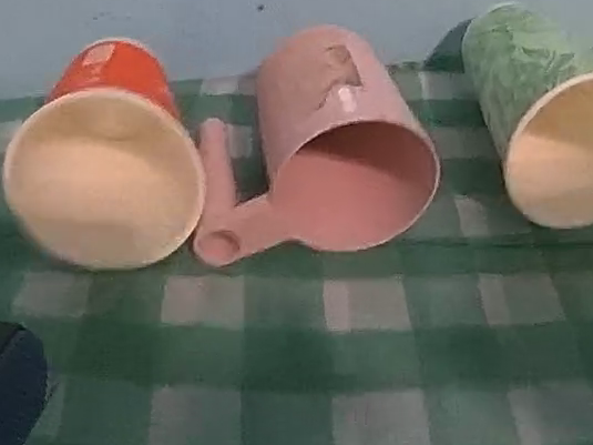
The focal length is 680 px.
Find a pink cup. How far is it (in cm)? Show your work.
Pixel: (349, 158)
Edge pixels: (297, 34), (321, 249)
Apparent span = √((321 − 297)² + (249 − 34)²) = 216 px
Actual span ≈ 11.0 cm
Depth = focal length × actual span / apparent span = 680 × 11.0 / 216 = 34.6 cm
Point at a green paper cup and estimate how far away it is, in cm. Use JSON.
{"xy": [578, 128], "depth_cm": 33.2}
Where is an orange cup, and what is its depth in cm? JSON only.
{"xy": [103, 173], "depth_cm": 32.9}
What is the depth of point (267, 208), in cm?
29.4
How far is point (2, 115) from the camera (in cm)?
41.0
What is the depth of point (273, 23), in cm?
42.2
